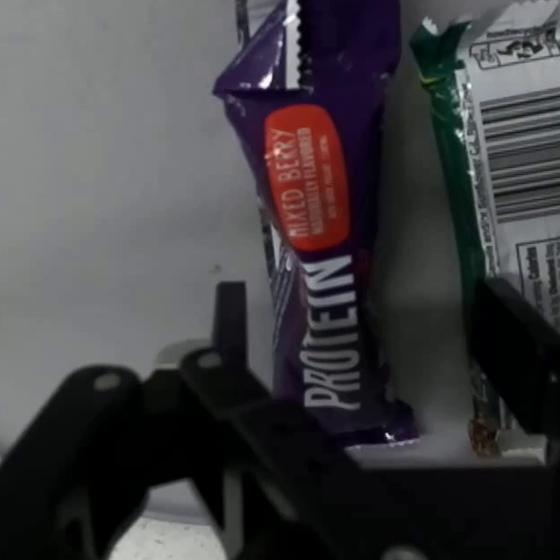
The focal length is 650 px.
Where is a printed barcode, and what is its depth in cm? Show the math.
Position in the image: (540, 167)
Edge pixels: (530, 92), (549, 214)
Size in the image = √((549 - 530)² + (214 - 92)²) = 123 px
Physical size ≈ 3.1 cm
Depth = focal length × physical size / size in the image = 650 × 3.1 / 123 = 16.4 cm
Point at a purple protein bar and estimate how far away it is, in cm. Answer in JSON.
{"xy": [297, 89], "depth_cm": 15.5}
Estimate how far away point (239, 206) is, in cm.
20.0
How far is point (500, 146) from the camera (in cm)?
16.7
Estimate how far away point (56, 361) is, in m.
0.219
